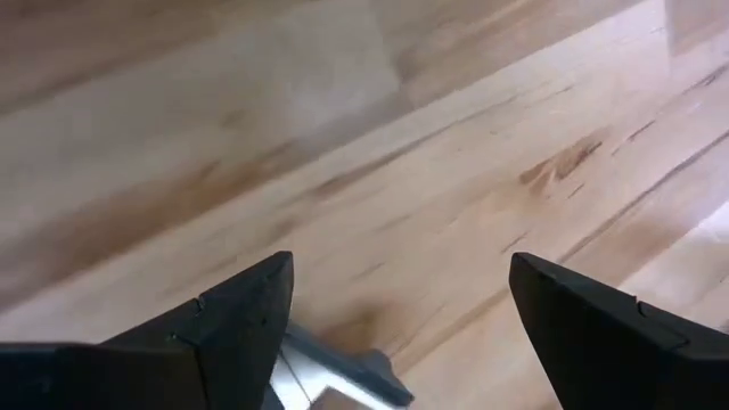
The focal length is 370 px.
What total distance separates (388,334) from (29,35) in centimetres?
14.2

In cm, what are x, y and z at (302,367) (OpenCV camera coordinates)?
(-2.2, 5.4, 12.5)

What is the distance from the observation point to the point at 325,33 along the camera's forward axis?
11.4 cm

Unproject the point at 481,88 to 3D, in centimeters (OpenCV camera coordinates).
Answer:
(4.3, -4.6, 14.0)

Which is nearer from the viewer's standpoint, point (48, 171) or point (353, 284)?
point (48, 171)

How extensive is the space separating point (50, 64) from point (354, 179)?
8.7 centimetres

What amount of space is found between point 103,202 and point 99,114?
0.078 feet

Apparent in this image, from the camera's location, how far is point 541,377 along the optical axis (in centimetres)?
19.1

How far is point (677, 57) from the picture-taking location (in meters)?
0.177

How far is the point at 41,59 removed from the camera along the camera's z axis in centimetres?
9.0

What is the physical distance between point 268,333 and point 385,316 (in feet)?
0.219

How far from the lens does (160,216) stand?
0.351 ft

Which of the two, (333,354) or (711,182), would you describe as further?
(711,182)

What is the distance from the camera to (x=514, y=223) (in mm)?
161

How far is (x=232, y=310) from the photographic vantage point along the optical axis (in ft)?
0.230

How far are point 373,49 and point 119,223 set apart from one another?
9.3cm

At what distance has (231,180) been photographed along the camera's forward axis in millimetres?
113

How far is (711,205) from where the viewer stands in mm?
216

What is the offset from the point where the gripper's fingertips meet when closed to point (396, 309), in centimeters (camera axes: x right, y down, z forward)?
(0.2, 2.1, 3.7)

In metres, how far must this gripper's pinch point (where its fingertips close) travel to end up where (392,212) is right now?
0.032

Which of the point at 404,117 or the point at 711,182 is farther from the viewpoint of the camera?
the point at 711,182

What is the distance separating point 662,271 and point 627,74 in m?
0.120

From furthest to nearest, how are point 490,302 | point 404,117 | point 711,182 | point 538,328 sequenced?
1. point 711,182
2. point 490,302
3. point 404,117
4. point 538,328

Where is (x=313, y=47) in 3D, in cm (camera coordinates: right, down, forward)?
(-1.7, -5.0, 11.3)

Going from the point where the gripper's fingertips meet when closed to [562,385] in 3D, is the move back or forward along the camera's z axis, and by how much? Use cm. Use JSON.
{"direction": "back", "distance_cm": 3.1}

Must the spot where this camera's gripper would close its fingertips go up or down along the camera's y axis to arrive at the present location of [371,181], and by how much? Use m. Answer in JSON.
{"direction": "up", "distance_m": 0.028}

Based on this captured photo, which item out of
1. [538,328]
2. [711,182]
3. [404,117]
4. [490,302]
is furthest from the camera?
[711,182]
